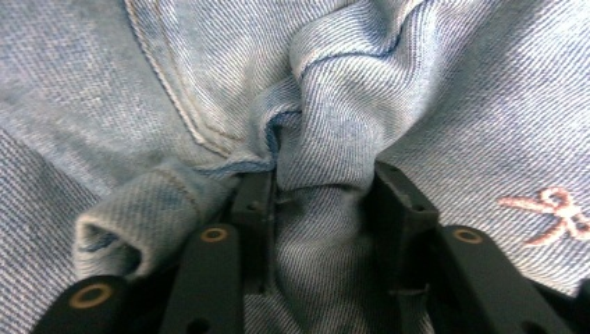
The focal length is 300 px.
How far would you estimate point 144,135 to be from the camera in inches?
3.75

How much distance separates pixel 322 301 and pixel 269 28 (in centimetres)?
9.3

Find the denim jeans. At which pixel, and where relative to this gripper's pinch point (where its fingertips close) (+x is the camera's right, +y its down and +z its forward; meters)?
[390,89], offset (0.022, -0.032, -0.011)

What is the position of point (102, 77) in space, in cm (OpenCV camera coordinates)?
(-7.0, -3.3, 11.0)

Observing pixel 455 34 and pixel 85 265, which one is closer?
pixel 85 265

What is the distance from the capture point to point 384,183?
8.5 cm

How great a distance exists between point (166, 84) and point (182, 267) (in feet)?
0.244

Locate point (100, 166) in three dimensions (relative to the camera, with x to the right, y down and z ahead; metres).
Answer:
(-0.059, 0.000, 0.091)

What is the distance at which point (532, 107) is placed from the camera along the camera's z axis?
0.318 ft

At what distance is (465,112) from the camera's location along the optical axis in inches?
4.46

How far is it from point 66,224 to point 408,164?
0.109 meters

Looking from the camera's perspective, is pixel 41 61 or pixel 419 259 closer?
pixel 419 259

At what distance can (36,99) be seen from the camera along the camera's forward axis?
98 mm

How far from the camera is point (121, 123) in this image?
94mm

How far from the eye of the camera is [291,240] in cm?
8.7

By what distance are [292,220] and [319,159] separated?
2.0 centimetres

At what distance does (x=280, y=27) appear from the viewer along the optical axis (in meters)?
0.101
